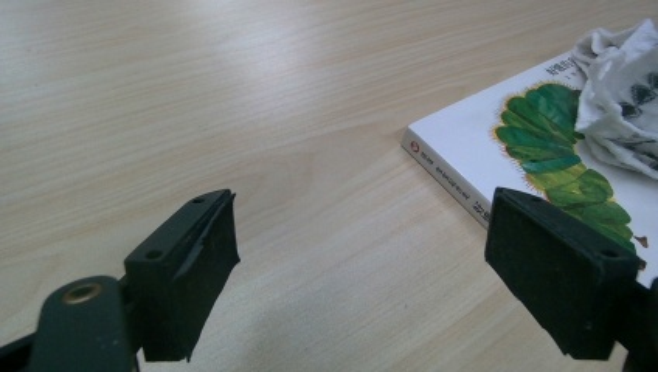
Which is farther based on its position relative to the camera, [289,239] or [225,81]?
[225,81]

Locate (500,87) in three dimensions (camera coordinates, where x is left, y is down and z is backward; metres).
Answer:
(-0.109, -0.062, -0.210)

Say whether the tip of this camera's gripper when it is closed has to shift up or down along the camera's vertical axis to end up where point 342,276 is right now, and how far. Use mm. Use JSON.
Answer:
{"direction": "down", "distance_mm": 33}

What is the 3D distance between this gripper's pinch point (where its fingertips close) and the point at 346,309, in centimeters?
5.2

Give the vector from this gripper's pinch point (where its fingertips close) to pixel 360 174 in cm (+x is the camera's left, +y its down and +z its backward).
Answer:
(-0.7, -1.3, -6.8)

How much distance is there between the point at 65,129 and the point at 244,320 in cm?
14.9

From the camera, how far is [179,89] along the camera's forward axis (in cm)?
20.9

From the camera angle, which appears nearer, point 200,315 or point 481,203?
point 200,315

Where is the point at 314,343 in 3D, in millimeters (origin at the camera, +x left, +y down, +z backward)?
(5, 62, -131)

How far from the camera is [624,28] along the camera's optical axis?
0.299 metres

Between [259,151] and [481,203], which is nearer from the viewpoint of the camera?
[481,203]

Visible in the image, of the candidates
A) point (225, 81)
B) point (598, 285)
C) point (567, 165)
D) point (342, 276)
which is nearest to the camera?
point (598, 285)

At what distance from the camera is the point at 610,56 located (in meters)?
0.205

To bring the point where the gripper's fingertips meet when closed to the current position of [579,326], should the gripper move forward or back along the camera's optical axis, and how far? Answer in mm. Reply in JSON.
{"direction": "back", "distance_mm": 45}

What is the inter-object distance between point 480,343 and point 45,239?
0.626 ft

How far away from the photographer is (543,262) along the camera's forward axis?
7.6 centimetres

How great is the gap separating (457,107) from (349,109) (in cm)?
6.3

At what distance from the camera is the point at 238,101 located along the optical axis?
20.7 centimetres

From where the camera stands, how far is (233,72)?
0.730 ft

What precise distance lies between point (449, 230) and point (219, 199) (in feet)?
0.390

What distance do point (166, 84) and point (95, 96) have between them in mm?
41

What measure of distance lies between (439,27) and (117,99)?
246mm

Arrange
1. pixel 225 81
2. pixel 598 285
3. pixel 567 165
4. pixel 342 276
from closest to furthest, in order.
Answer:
pixel 598 285 < pixel 342 276 < pixel 567 165 < pixel 225 81

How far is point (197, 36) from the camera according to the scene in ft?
0.799

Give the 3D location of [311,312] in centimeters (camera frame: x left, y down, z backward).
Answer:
(0.7, 5.2, -13.8)

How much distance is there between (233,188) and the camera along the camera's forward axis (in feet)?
0.557

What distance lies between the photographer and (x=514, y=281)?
0.286 feet
